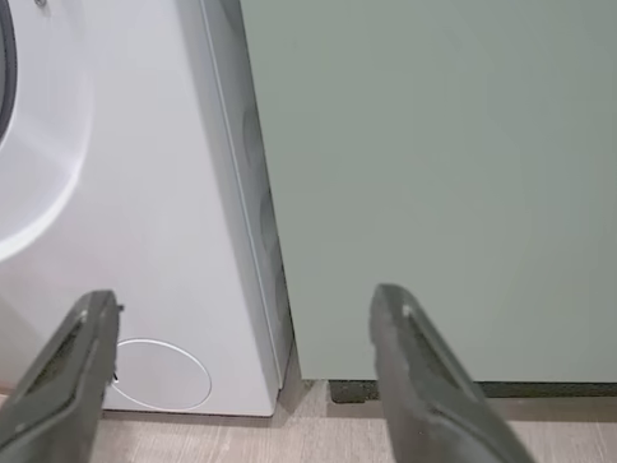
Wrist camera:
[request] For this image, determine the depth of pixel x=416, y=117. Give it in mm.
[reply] Approx. 449 millimeters.
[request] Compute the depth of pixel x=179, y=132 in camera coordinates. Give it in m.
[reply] Approx. 0.459 meters.
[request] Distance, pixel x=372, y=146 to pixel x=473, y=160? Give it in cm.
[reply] Approx. 7.3 centimeters.
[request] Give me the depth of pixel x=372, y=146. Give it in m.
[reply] Approx. 0.465 meters.
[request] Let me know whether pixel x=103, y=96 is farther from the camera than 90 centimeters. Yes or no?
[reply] No.
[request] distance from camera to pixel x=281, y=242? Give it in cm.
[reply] Approx. 58.0 centimeters.
